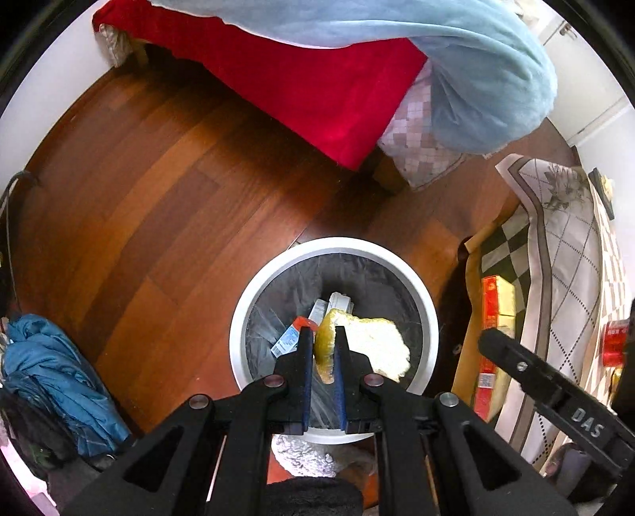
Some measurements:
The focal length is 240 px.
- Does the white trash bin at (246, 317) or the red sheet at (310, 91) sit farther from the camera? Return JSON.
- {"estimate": "red sheet"}
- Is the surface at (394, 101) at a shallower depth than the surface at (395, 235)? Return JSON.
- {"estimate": true}
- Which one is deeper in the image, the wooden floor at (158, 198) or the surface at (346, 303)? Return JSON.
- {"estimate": "wooden floor at (158, 198)"}
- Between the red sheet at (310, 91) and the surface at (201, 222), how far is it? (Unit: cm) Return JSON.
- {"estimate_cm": 38.6}
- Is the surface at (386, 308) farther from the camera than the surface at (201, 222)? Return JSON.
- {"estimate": false}
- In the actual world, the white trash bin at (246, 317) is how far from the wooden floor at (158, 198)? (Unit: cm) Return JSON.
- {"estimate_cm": 50.5}
